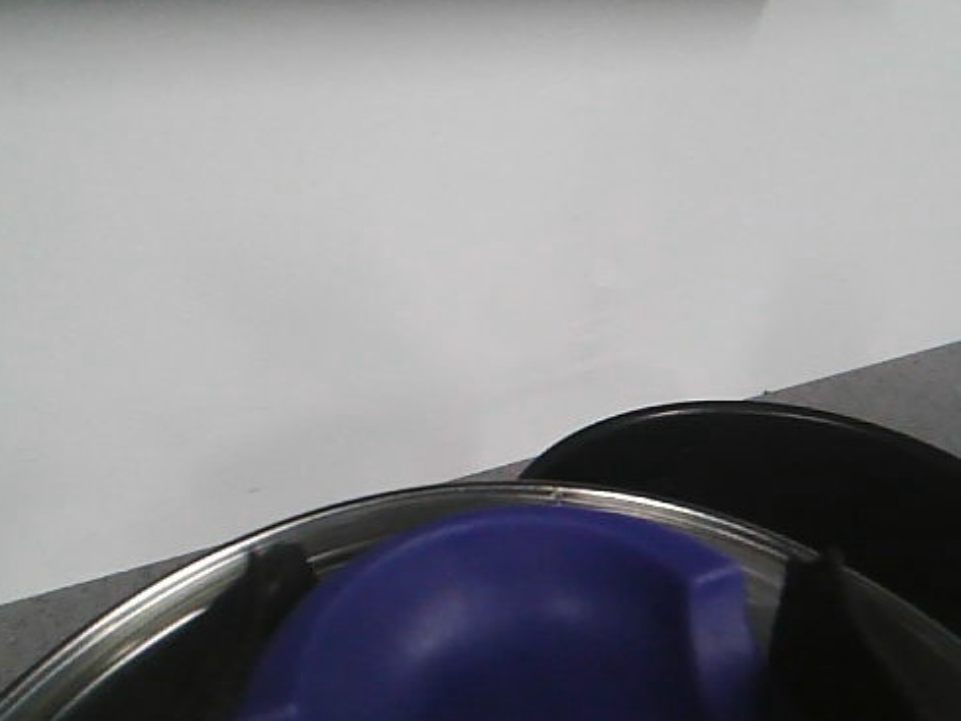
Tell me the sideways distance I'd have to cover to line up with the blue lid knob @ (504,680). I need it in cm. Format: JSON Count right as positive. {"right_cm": -0.5}
